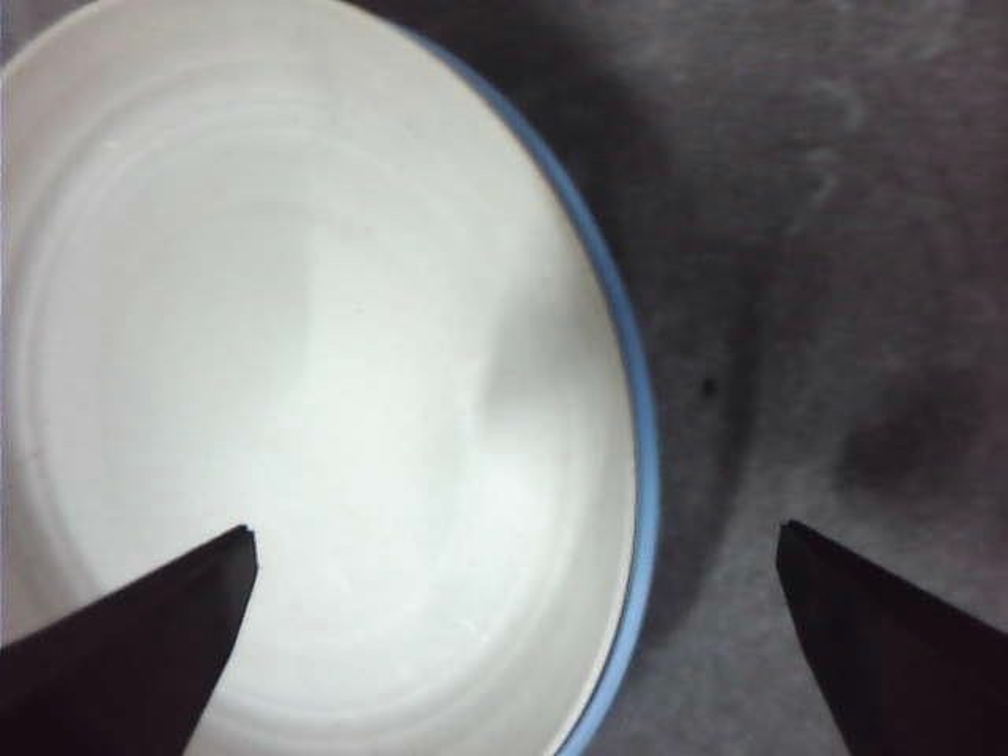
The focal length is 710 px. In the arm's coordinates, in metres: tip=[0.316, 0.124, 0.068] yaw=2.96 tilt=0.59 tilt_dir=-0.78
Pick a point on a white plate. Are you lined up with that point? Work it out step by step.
White plate: at (306, 303)
Where the gripper would land: (590, 510)
Error right in the picture ~ -0.077 m
Error up in the picture ~ 0.045 m
Picture right, in the arm's axes = (cos(yaw), sin(yaw)) = (cos(2.96), sin(2.96)) = (-0.984, 0.181)
Picture up, in the arm's axes = (-sin(yaw), cos(yaw)) = (-0.181, -0.984)
Move = error right * picture right + error up * picture up = -0.077 * (-0.984, 0.181) + 0.045 * (-0.181, -0.984) = (0.068, -0.058) m
New position = tip + move = (0.316, 0.124) + (0.068, -0.058) = (0.384, 0.066) m
Distance to move = sqrt(0.068**2 + (-0.058)**2) = 0.089 m
Lined up (within 0.02 m)? 0.089 >= 0.02, so no
